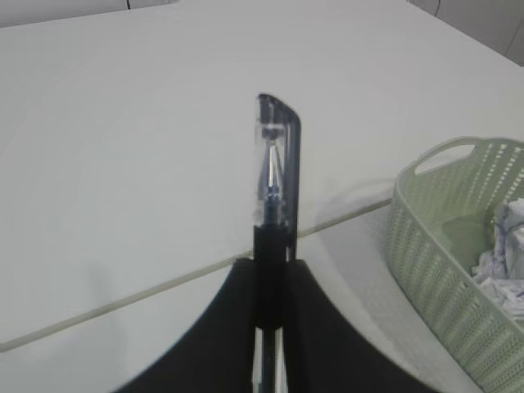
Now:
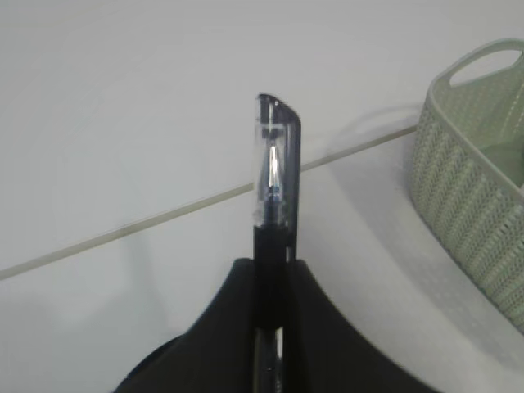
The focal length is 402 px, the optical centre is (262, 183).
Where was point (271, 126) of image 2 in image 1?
moved
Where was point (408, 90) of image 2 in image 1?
[388, 165]
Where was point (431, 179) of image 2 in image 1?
[401, 252]
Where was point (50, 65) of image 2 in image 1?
[81, 140]
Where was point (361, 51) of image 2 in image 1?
[348, 128]
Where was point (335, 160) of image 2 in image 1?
[324, 229]
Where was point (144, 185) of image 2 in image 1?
[162, 250]
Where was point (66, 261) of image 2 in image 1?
[98, 319]
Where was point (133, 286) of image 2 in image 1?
[153, 341]
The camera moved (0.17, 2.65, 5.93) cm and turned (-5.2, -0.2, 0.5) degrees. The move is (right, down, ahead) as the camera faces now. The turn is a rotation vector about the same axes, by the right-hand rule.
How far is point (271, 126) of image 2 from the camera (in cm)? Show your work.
In image 1: it moved, so can't triangulate
Depth: about 10.8 cm
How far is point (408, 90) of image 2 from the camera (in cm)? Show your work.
In image 1: (388, 165)
Lens distortion: small
With the camera's turn undone = (388, 165) rotated by (5.2, 0.2, -0.5) degrees = (390, 127)
Disparity in y = 127 - 90 = 37 px
Pixels from centre = 127 - 183 = -56 px
Depth = (focal length * move down - pixels from centre * move ahead) / disparity = (402 * 2.65 - (-56) * 5.93) / 37 = (1065.3 - (-332.08)) / 37 = 1397.38 / 37 = 37.8 cm
